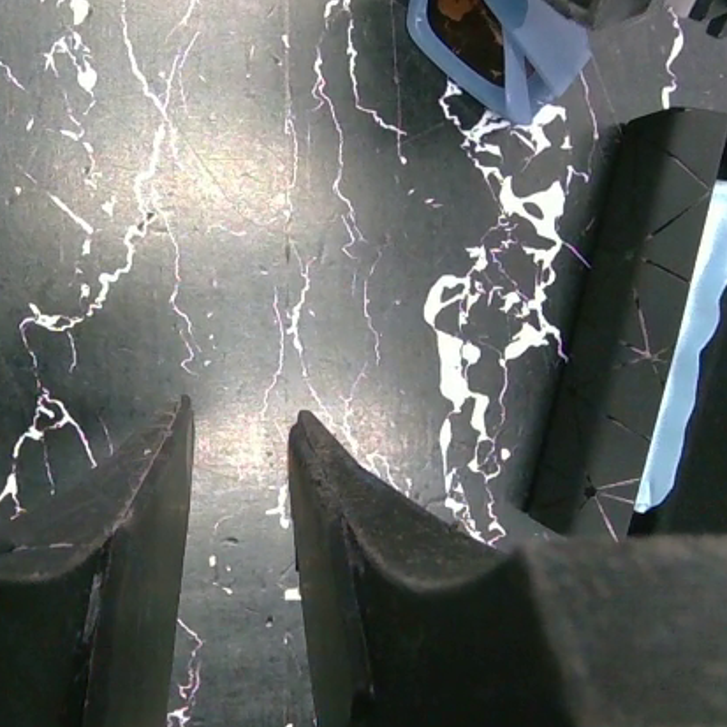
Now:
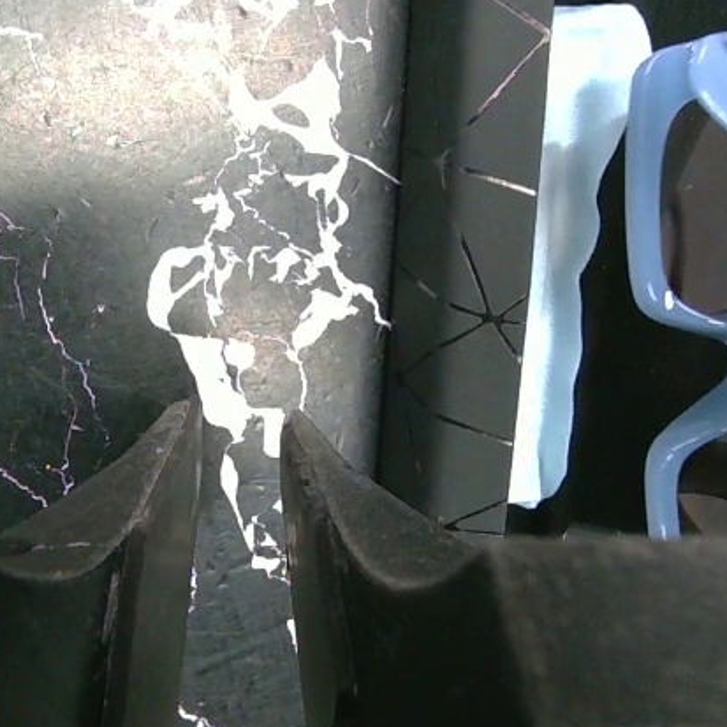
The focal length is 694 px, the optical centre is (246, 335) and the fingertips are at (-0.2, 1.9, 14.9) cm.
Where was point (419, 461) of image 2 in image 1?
[582, 445]
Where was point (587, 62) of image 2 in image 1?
[723, 215]
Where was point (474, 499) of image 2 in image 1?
[619, 474]
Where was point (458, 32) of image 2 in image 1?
[654, 179]
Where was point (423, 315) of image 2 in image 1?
[597, 350]
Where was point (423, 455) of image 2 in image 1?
[586, 440]
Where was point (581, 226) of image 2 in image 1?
[706, 319]
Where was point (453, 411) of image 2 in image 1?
[613, 412]
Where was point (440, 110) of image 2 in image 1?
[632, 224]
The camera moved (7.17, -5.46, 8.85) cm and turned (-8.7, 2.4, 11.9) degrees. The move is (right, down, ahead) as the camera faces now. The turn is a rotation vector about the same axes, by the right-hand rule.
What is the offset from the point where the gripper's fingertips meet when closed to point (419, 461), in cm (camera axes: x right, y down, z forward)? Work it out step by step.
Same point in image 1: (582, 445)
Lens distortion: small
Without the rotation = (582, 445) rotated by (8.7, -2.4, -11.9) degrees = (550, 272)
Shift in y = 272 − 461 = -189 px
Pixels from centre = 272 − 335 = -63 px
Depth = (focal length × move down − pixels from centre × move ahead) / shift = (694 × (-5.46) − (-63) × 8.85) / (-189) = (-3789.24 − (-557.55)) / (-189) = -3231.69 / (-189) = 17.1 cm
Right of the camera = (x − centre x) × depth / focal length = (419 − 246) × 17.1 / 694 = 4.3 cm
Down from the camera = (y − centre y) × depth / focal length = (461 − 335) × 17.1 / 694 = 3.1 cm
Offset = (right, down, depth) − fingertips = (4.3, 3.1, 17.1) − (-0.2, 1.9, 14.9) = (4.5, 1.2, 2.2) cm
Would closing now pinch that exact spot? no
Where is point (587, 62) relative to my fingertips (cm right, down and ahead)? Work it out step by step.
Same point in image 1: (723, 215)
Lens distortion: too large to triangulate
Estimated depth ≈ 16.5 cm
Right of the camera = (x − centre x) × depth / focal length = (587 − 246) × 16.5 / 694 = 8.1 cm
Down from the camera = (y − centre y) × depth / focal length = (62 − 335) × 16.5 / 694 = -6.5 cm
Offset = (right, down, depth) − fingertips = (8.1, -6.5, 16.5) − (-0.2, 1.9, 14.9) = (8.3, -8.4, 1.6) cm
Would closing now pinch that exact spot? no
